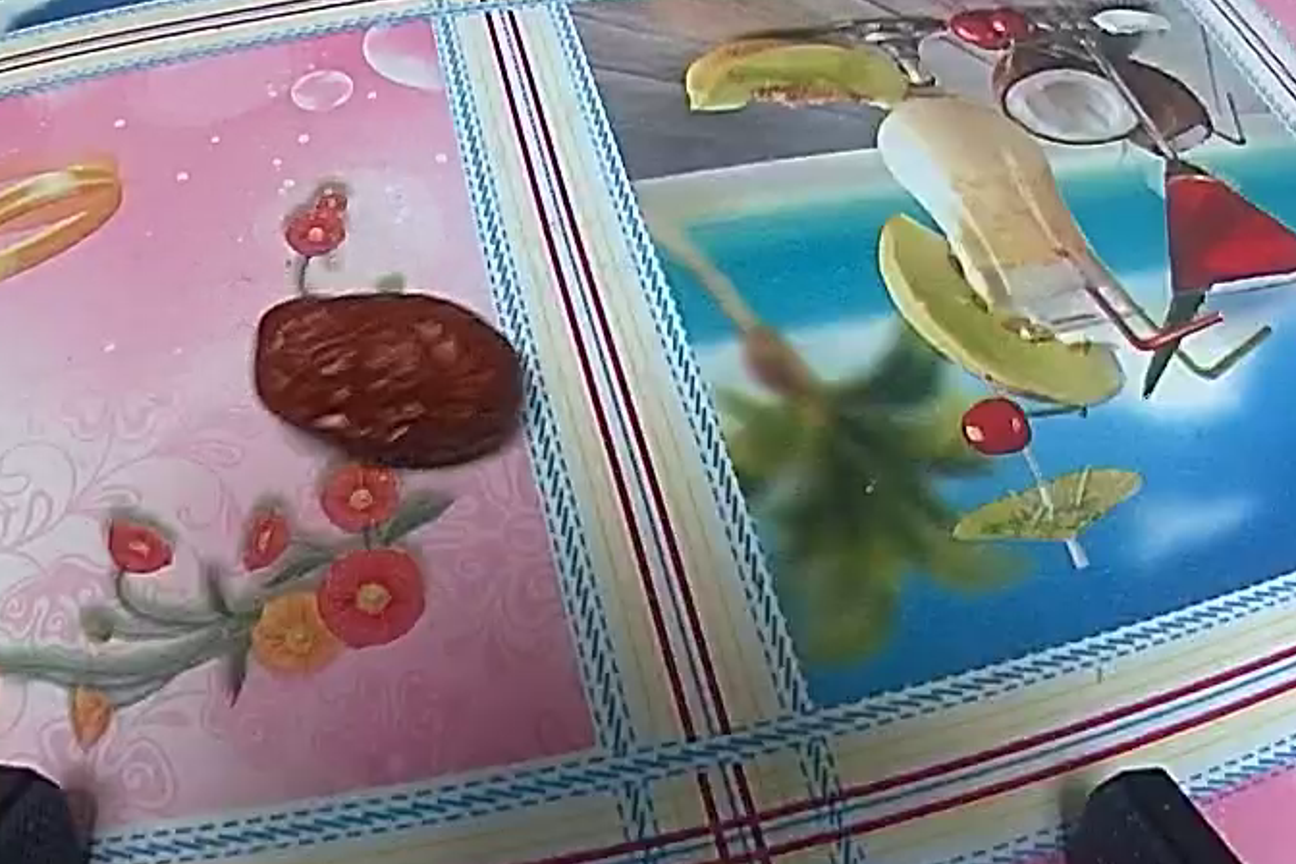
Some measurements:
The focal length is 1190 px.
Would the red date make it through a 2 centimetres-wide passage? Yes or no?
no
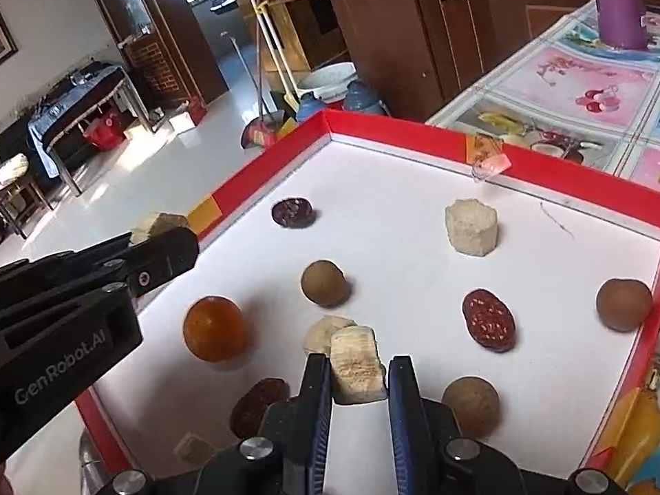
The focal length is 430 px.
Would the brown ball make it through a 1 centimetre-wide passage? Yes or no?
no
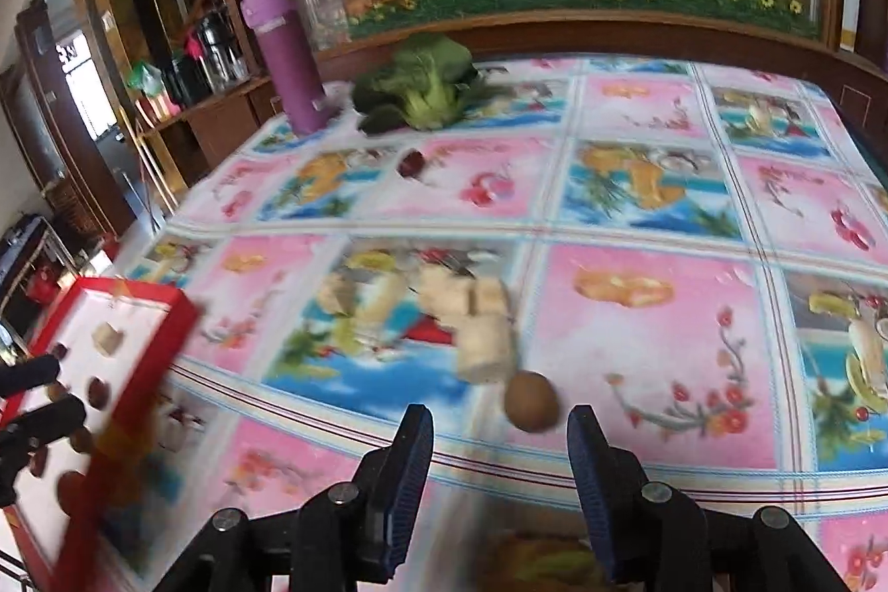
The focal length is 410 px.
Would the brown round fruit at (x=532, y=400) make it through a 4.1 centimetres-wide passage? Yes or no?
yes
